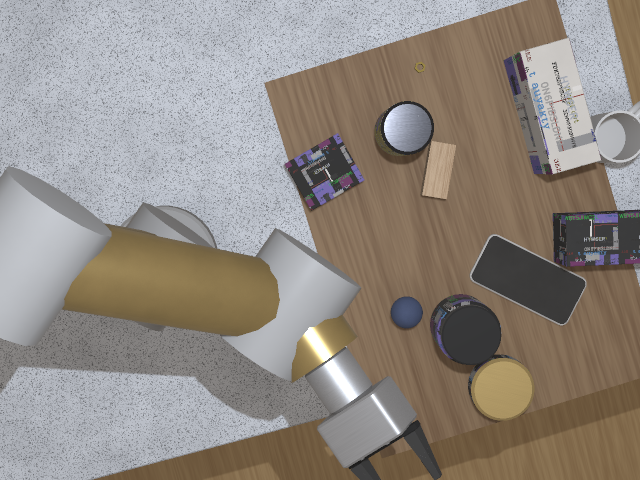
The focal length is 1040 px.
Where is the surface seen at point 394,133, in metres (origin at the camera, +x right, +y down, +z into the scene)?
(0.091, -0.130, 1.268)

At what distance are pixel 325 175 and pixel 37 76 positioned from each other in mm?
406

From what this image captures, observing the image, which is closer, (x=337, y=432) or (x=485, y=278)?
(x=337, y=432)

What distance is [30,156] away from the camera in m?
1.387

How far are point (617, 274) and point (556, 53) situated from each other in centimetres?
32.5

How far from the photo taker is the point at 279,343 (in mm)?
1030

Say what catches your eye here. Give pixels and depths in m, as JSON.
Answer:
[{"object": "can", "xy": [501, 387], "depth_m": 1.380}, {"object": "ball", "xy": [406, 312], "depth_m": 1.364}]

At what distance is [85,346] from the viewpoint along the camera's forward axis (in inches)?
55.33

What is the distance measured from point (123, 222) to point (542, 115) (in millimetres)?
556

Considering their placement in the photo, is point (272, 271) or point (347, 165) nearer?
point (272, 271)

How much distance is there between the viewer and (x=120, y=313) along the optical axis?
954mm

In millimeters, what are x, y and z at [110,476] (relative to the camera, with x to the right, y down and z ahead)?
(-413, 466, 2042)

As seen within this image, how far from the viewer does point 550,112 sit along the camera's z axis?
1.286 metres

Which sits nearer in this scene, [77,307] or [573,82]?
[77,307]

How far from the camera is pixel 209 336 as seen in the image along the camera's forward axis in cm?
140.7

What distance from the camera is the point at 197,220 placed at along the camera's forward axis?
136.4 cm

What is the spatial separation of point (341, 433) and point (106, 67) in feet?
2.032

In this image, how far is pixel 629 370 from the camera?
1417mm
